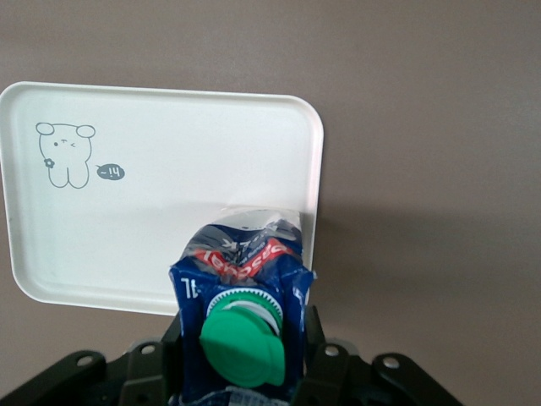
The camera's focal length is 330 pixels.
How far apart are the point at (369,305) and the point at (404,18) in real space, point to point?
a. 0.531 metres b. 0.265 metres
b. 0.265 metres
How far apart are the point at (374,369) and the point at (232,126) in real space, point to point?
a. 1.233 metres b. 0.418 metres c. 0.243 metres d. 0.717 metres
c. 0.243 metres
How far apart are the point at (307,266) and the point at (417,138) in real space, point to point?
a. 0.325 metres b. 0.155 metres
b. 0.155 metres
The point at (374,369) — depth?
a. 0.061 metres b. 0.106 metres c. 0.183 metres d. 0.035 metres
b. 0.106 metres
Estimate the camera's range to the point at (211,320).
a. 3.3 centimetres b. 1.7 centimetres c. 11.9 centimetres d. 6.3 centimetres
c. 11.9 centimetres
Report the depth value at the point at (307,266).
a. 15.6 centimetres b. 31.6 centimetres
b. 31.6 centimetres
